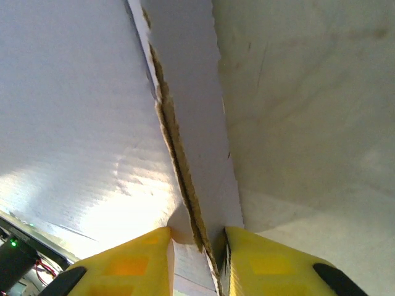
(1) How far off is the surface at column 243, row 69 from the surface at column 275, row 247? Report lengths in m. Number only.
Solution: 0.056
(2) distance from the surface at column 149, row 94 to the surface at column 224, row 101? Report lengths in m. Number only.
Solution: 0.031
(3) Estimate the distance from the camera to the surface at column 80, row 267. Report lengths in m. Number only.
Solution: 0.064
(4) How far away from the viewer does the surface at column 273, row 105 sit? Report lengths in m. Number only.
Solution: 0.077
